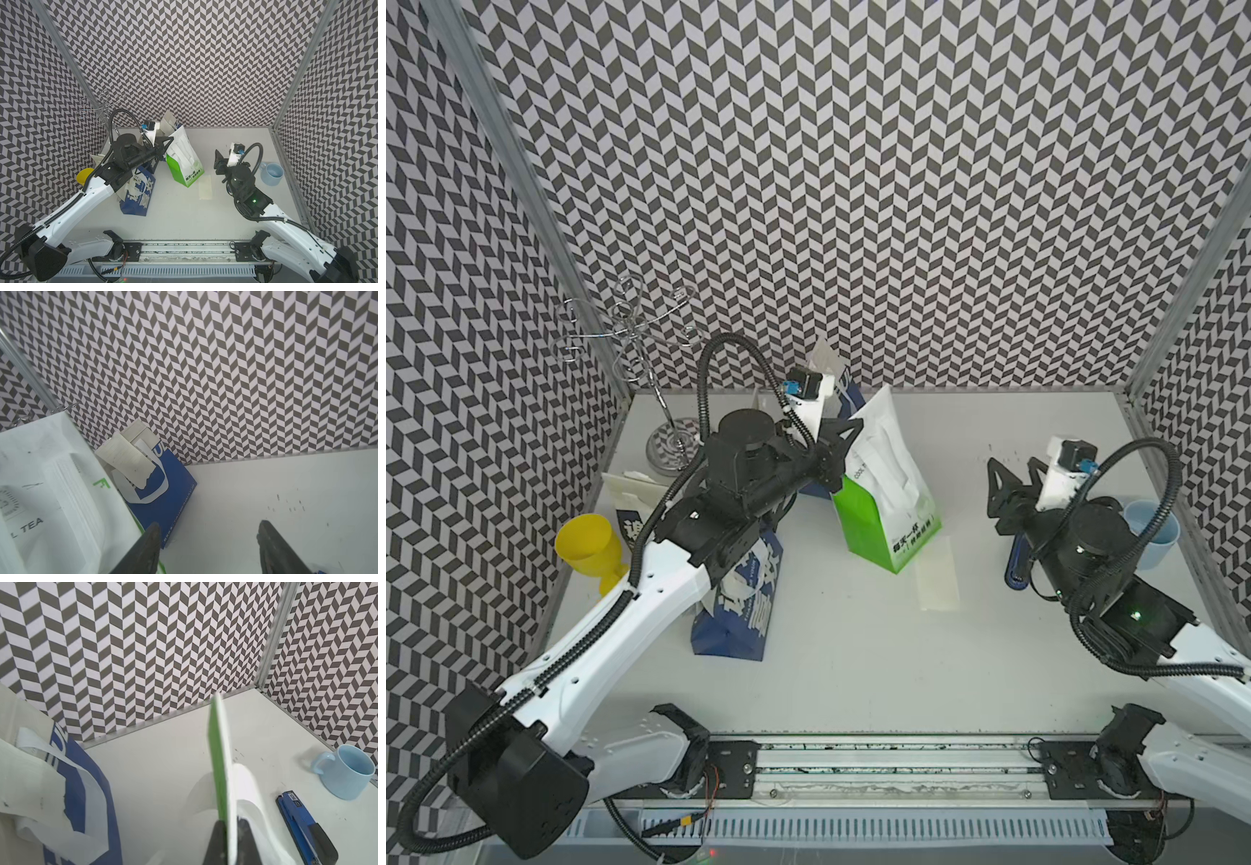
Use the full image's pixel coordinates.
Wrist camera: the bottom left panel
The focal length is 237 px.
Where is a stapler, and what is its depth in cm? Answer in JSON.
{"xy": [305, 835], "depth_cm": 45.0}
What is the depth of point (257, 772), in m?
0.590
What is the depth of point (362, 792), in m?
0.555
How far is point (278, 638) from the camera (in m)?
0.805
